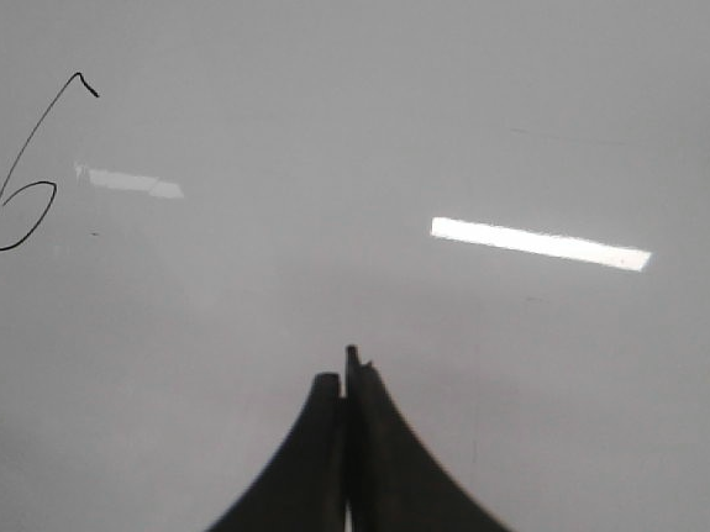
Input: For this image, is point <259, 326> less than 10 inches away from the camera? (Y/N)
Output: N
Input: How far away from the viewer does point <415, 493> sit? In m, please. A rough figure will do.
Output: Maybe 0.07 metres.
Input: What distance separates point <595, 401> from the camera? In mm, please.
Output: 362 millimetres or so.
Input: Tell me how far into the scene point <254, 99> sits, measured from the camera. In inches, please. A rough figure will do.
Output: Roughly 16 inches from the viewpoint.
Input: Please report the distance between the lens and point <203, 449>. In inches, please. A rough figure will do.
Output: It's 16 inches away.
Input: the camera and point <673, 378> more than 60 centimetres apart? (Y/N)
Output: N
